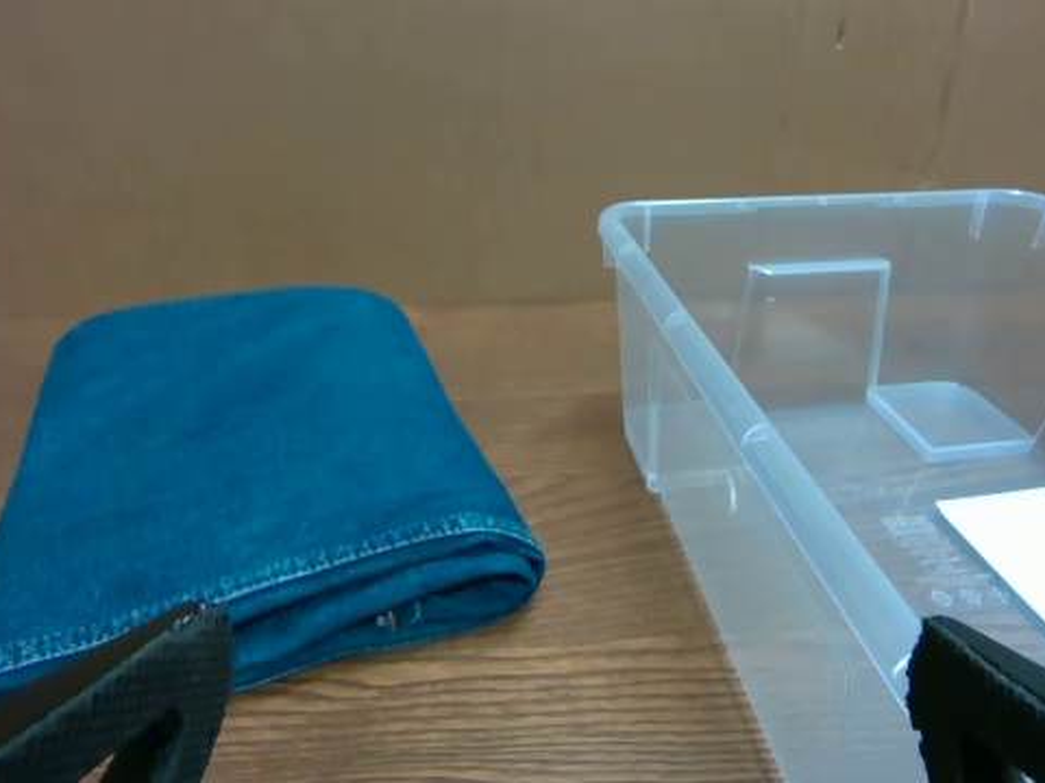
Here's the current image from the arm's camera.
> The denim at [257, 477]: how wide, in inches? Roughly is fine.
8 inches
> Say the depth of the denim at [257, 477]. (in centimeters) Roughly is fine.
31 centimeters
